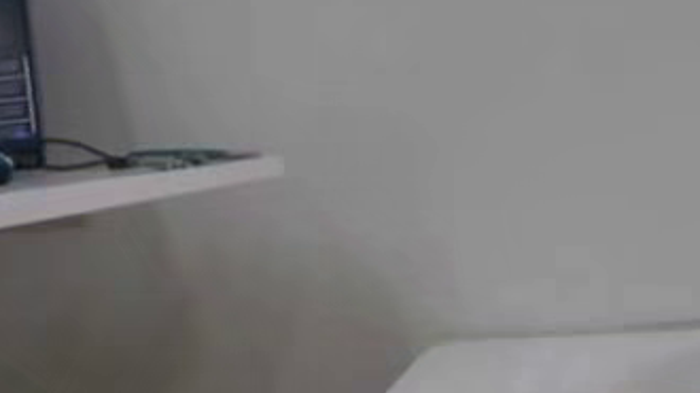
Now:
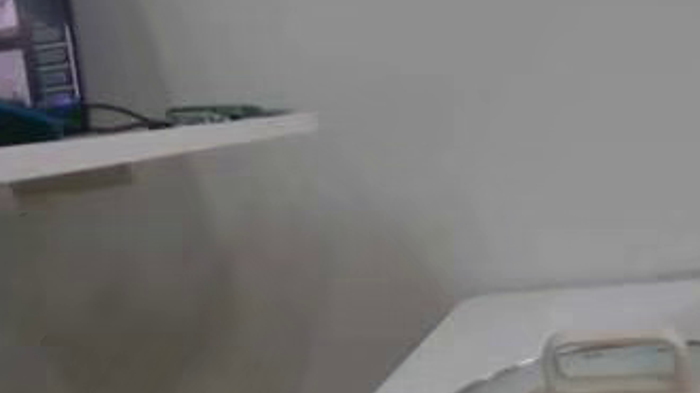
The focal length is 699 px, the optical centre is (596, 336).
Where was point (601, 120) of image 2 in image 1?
[574, 171]
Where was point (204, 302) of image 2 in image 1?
[161, 342]
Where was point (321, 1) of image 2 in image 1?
[293, 43]
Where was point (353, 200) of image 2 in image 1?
[320, 243]
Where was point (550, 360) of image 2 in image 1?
out of view
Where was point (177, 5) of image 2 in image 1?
[144, 41]
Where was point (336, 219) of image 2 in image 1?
[302, 261]
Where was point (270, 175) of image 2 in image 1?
[235, 215]
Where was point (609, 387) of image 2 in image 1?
out of view
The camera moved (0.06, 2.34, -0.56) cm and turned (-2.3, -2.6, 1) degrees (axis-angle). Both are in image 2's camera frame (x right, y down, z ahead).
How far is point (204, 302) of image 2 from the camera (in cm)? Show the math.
Match in image 1: (161, 342)
Lens distortion: small
Corrected for the turn = (161, 342) rotated by (2.3, 2.6, -1) degrees = (204, 321)
Disparity in y = 321 - 302 = 19 px
Pixels from centre = 321 - 336 = -15 px
Depth = (focal length · move down - pixels from centre · move ahead) / disparity = (699 · 2.34 - (-15) · (-0.56)) / 19 = (1635.66 - 8.4) / 19 = 1627.26 / 19 = 85.6 cm
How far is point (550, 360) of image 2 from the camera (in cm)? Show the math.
Match in image 1: out of view, so can't triangulate
Depth by eye ≈ 42.7 cm
